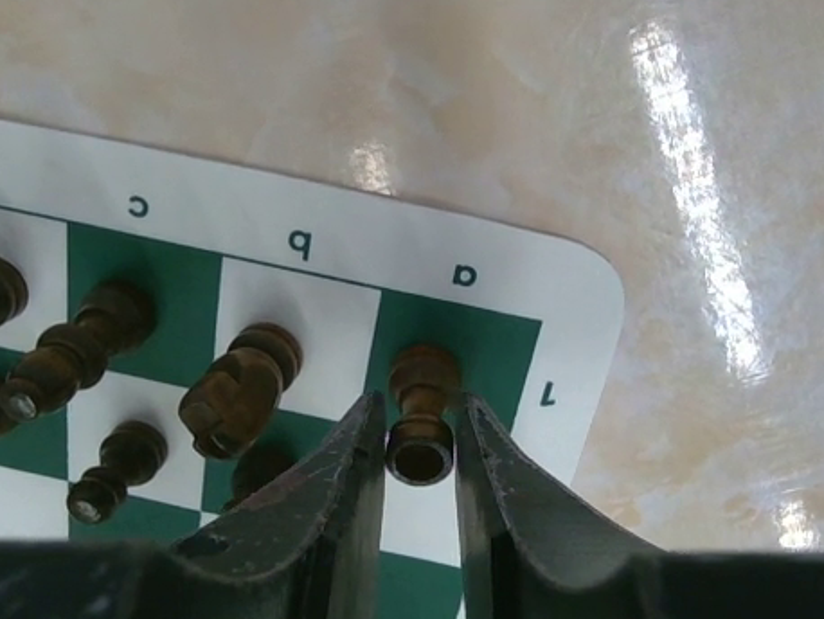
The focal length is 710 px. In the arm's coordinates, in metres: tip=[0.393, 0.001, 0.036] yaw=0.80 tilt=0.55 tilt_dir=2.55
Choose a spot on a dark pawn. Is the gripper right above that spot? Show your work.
Dark pawn: pixel (134, 452)
Spot straight below the gripper: (421, 409)
Offset right in the image ≈ -0.072 m
Offset up in the image ≈ -0.023 m
Image right, in the arm's axes = (cos(yaw), sin(yaw)) = (cos(0.80), sin(0.80)) = (0.697, 0.717)
Image up, in the arm's axes = (-sin(yaw), cos(yaw)) = (-0.717, 0.697)
Move = offset right × image right + offset up × image up = -0.072 × (0.697, 0.717) + (-0.023) × (-0.717, 0.697) = (-0.034, -0.068) m
New position = tip + move = (0.393, 0.001) + (-0.034, -0.068) = (0.359, -0.067) m
Distance to move = √((-0.034)² + (-0.068)²) = 0.076 m
Lined up (within 0.02 m)? 0.076 ≥ 0.02, so no
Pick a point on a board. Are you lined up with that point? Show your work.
Board: pixel (373, 276)
Spot straight below the gripper: (421, 409)
Offset right in the image ≈ -0.013 m
Offset up in the image ≈ 0.022 m
Image right, in the arm's axes = (cos(yaw), sin(yaw)) = (cos(0.80), sin(0.80)) = (0.697, 0.717)
Image up, in the arm's axes = (-sin(yaw), cos(yaw)) = (-0.717, 0.697)
Move = offset right × image right + offset up × image up = -0.013 × (0.697, 0.717) + 0.022 × (-0.717, 0.697) = (-0.025, 0.006) m
New position = tip + move = (0.393, 0.001) + (-0.025, 0.006) = (0.368, 0.007) m
Distance to move = √((-0.025)² + 0.006²) = 0.026 m
Lined up (within 0.02 m)? 0.026 ≥ 0.02, so no
